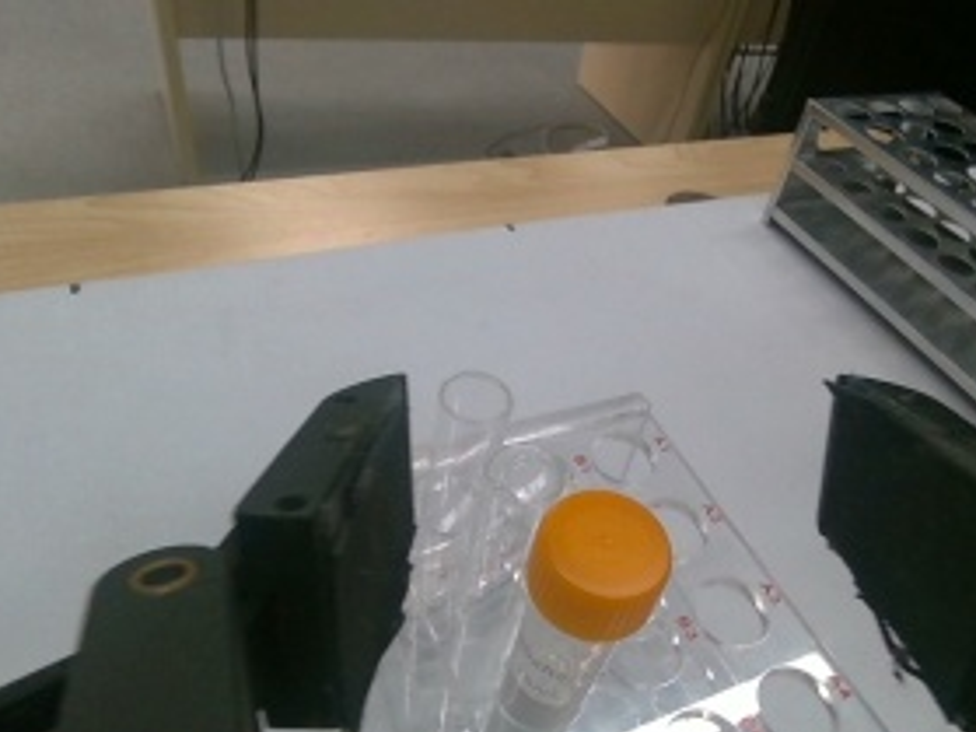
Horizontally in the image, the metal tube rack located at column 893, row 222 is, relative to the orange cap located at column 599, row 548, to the right.
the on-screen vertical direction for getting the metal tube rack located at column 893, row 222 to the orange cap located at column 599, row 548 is down
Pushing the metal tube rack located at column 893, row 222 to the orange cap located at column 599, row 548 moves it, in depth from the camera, closer
